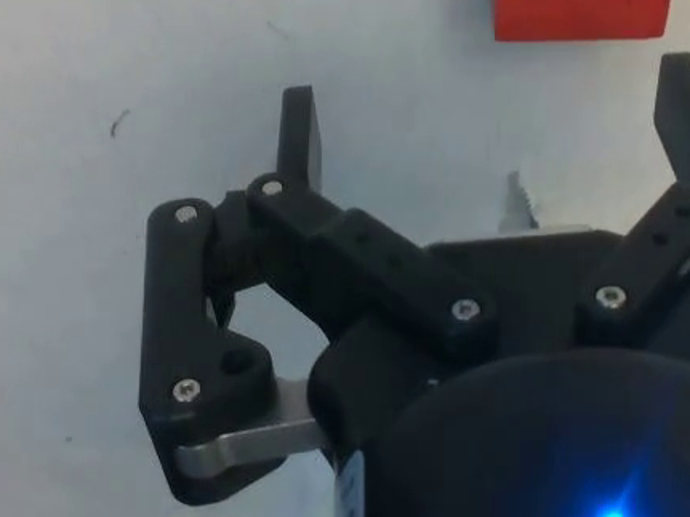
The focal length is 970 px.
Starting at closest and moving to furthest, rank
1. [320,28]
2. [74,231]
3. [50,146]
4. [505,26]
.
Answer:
[505,26], [320,28], [50,146], [74,231]

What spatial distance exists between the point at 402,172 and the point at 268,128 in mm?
56

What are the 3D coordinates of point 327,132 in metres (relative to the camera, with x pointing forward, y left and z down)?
(0.374, 0.007, -0.049)

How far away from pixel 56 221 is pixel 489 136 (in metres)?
0.19

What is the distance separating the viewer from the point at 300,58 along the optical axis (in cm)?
35.3

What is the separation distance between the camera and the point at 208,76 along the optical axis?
1.185 feet

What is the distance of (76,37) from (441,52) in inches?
5.19

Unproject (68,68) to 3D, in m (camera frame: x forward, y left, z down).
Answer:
(0.363, 0.103, -0.071)

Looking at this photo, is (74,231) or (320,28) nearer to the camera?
(320,28)

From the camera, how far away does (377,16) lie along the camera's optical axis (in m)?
0.34

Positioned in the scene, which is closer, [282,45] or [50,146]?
[282,45]

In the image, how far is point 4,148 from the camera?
0.39m

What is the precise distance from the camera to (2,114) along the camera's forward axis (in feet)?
1.25

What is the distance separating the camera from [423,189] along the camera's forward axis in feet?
1.28

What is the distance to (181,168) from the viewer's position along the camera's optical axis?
0.39 m

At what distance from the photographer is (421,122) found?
368mm

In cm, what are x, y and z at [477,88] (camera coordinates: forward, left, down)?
(35.6, -4.9, -6.3)

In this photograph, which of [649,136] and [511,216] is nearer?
[649,136]

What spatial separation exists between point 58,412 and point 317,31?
0.873ft

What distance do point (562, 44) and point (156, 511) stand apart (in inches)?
14.31

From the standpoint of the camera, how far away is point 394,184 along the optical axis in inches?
15.32

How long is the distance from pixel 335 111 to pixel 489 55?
0.06 metres

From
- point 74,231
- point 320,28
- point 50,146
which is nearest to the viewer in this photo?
point 320,28
